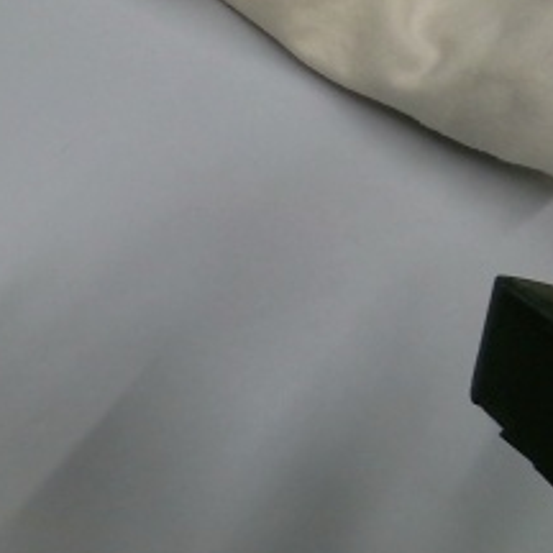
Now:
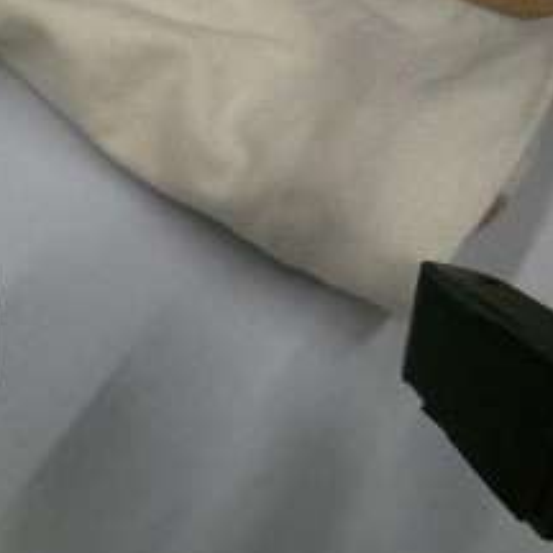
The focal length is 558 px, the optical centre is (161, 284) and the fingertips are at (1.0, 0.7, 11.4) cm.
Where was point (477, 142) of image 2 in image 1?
out of view
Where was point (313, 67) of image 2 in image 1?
out of view
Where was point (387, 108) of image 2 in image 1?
out of view
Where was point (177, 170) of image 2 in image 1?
[370, 66]
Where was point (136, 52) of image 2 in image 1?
out of view
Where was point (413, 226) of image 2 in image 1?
out of view
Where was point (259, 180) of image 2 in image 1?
[452, 69]
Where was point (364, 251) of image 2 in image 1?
[550, 124]
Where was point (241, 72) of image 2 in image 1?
out of view
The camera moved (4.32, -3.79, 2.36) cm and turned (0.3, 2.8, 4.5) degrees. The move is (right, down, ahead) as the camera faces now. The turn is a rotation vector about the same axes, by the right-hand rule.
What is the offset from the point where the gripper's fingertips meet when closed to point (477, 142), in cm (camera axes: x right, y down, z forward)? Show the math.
Match in image 1: out of view, so can't triangulate
Estimated depth ≈ 12.9 cm
Right of the camera = (x - centre x) * depth / focal length = (477 - 161) * 12.9 / 558 = 7.3 cm
Down from the camera = (y - centre y) * depth / focal length = (142 - 284) * 12.9 / 558 = -3.3 cm
Offset = (right, down, depth) - fingertips = (7.3, -3.3, 12.9) - (1.0, 0.7, 11.4) = (6.3, -4.0, 1.5) cm
Is that point where the fingertips would close? no
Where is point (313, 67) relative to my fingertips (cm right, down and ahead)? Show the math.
Match in image 1: out of view, so can't triangulate
Estimated depth ≈ 14.3 cm
Right of the camera = (x - centre x) * depth / focal length = (313 - 161) * 14.3 / 558 = 3.9 cm
Down from the camera = (y - centre y) * depth / focal length = (67 - 284) * 14.3 / 558 = -5.6 cm
Offset = (right, down, depth) - fingertips = (3.9, -5.6, 14.3) - (1.0, 0.7, 11.4) = (2.9, -6.3, 2.9) cm
Is that point where the fingertips would close? no
